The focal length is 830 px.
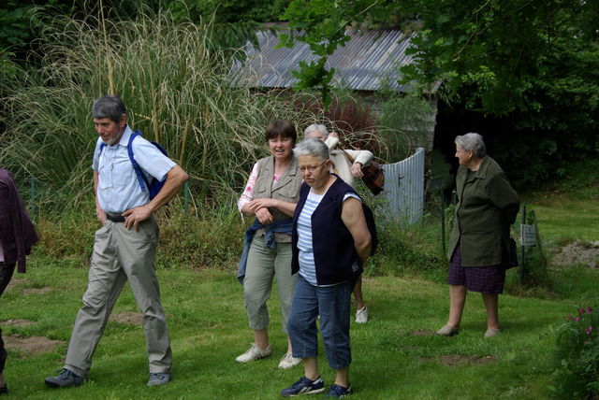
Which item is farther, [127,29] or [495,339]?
[127,29]

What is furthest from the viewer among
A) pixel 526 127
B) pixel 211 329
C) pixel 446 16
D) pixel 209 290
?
pixel 526 127

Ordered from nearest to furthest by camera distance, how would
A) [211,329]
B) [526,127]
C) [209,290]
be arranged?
[211,329]
[209,290]
[526,127]

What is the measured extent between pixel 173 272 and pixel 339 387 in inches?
208

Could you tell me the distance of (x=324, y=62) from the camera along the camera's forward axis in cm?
544

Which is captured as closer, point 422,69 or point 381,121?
point 422,69

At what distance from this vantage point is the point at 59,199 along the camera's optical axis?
12.1 metres

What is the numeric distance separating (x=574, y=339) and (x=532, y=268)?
218 inches

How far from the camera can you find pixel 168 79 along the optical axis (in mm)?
12383

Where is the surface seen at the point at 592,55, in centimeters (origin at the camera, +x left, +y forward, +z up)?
(-758, 2155, 374)

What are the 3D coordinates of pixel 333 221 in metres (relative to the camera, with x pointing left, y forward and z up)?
(-0.22, 5.41, -0.14)

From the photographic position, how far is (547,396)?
18.3 ft

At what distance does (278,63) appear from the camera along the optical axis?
69.9 ft

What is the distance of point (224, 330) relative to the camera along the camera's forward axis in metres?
8.09

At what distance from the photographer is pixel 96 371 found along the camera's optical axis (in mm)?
6582

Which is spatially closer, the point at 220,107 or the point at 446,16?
the point at 446,16

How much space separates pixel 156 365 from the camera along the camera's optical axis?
624 cm

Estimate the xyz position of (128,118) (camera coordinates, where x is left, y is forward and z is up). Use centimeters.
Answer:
(245, 1195, 117)

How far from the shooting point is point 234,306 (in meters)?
9.21

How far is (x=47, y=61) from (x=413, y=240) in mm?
7025

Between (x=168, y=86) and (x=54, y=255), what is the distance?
2.96m

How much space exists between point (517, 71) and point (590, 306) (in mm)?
1885

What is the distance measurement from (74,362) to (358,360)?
221 cm
